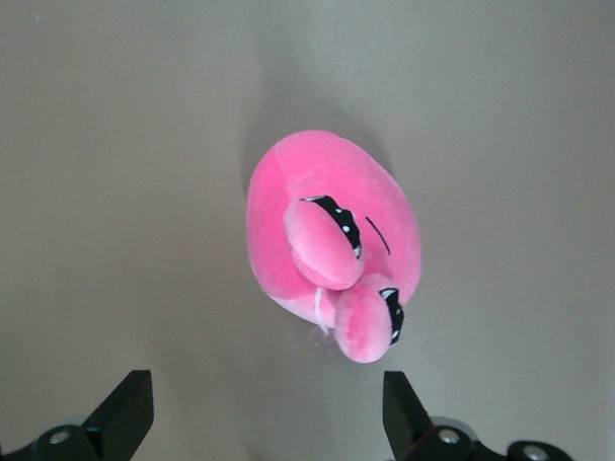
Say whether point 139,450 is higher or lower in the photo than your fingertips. Point 139,450 is lower in the photo.
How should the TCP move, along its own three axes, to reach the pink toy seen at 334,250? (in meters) It's 0.033 m right, 0.055 m up and 0.062 m forward in the gripper's frame.
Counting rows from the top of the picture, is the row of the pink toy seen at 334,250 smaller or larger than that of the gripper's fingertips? The row number is smaller for the pink toy seen at 334,250.
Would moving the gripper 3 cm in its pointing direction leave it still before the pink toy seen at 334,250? Yes
